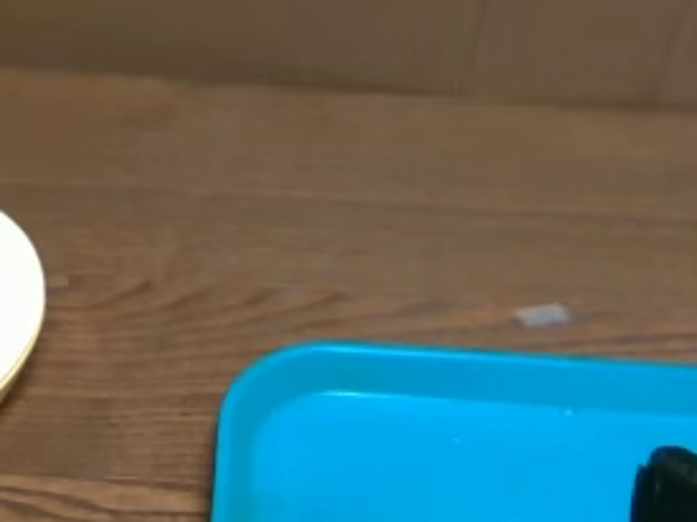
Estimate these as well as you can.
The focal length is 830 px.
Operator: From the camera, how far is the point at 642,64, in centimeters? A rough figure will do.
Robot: About 63 cm.
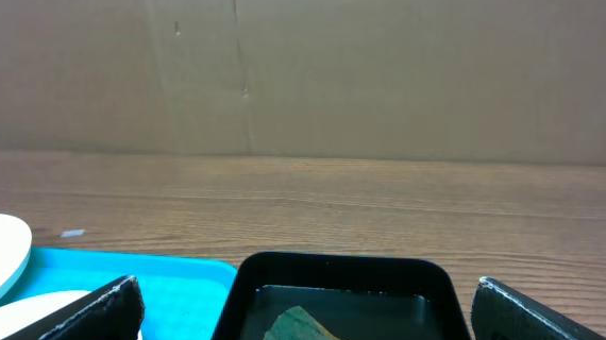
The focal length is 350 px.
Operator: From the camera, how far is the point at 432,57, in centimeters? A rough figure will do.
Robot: About 54 cm.
